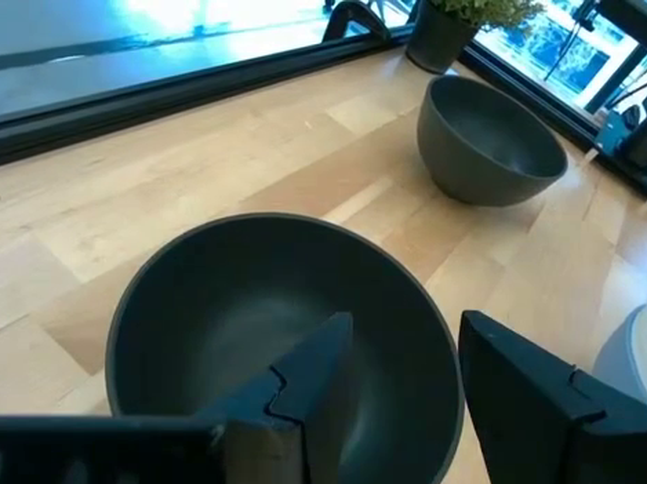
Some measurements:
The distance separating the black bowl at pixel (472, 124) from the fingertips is 16.8 in.
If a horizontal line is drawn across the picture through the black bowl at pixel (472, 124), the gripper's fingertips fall below it.
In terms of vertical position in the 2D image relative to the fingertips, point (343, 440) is further down.
